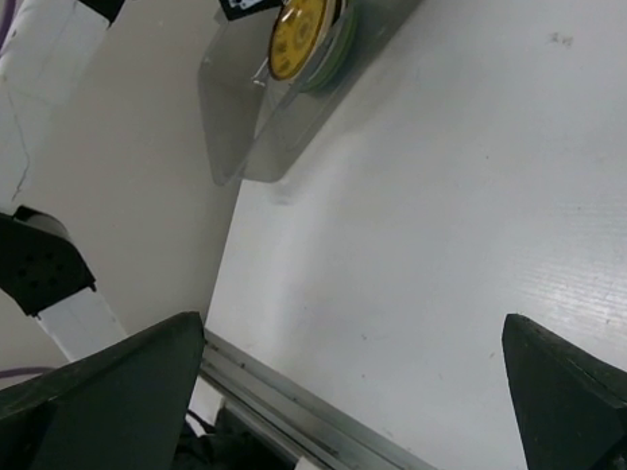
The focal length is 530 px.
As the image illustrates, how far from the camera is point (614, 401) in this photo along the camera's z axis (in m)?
0.08

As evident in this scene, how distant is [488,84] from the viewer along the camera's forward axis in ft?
1.62

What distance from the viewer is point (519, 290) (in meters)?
0.41

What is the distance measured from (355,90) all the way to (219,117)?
0.831 ft

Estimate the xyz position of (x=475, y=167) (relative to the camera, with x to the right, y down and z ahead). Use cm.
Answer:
(15.1, -6.3, 48.3)

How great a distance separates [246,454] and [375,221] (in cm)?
32.6

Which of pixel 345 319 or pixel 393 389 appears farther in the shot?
pixel 345 319

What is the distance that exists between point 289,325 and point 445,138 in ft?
1.01

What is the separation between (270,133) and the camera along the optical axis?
68.9 cm

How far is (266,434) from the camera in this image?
0.65 metres

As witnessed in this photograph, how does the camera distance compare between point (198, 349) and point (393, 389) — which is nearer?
point (198, 349)

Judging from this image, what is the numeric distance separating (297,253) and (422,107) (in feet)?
0.83

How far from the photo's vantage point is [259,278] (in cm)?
76.8

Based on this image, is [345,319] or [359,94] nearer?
[345,319]

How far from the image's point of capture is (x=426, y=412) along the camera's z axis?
461mm

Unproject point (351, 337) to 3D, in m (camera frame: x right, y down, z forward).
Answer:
(0.042, 0.112, 0.573)

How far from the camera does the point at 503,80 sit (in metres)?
0.48
